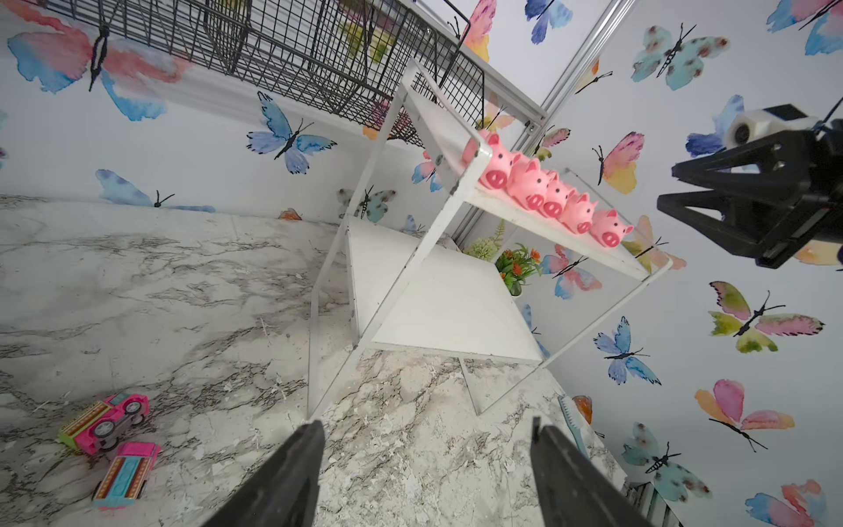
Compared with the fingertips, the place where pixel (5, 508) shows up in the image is lower.
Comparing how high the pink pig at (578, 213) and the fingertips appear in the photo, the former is higher.
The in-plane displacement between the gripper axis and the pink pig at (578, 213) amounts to 5.1 inches to the right and 0.6 inches up.
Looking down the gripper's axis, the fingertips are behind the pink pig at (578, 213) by 7.1 inches.
